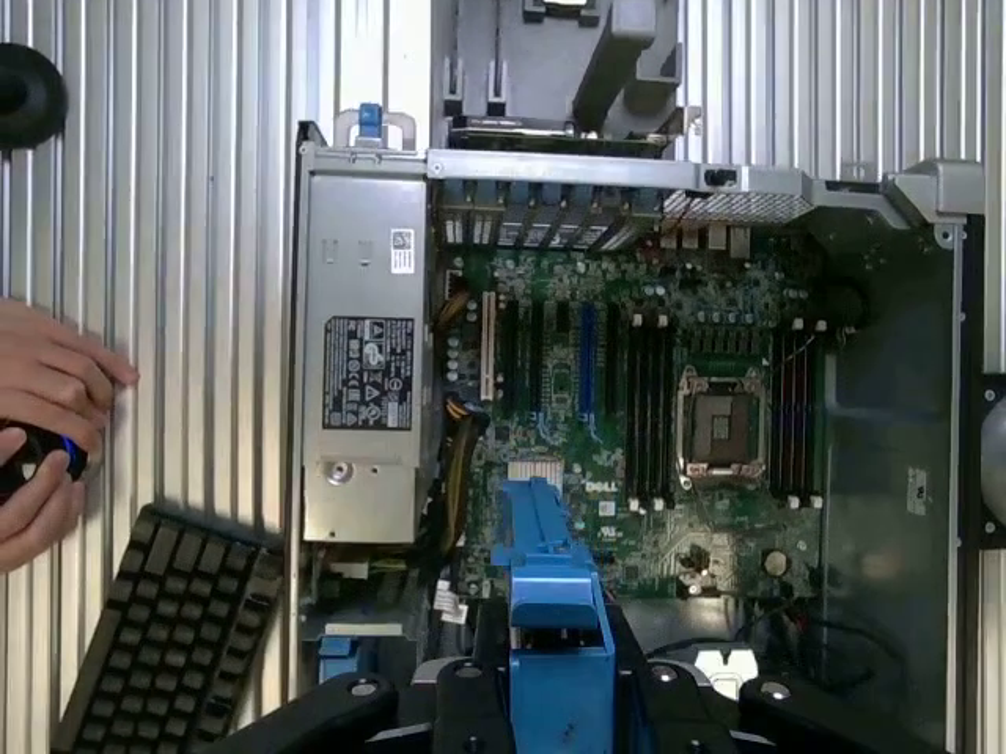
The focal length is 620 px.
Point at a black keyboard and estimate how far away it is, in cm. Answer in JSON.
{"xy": [167, 630], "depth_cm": 46.7}
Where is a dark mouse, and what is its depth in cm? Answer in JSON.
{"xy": [35, 457], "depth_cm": 46.8}
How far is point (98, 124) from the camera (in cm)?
50.1
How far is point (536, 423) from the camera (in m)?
0.502
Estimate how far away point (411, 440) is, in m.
0.352
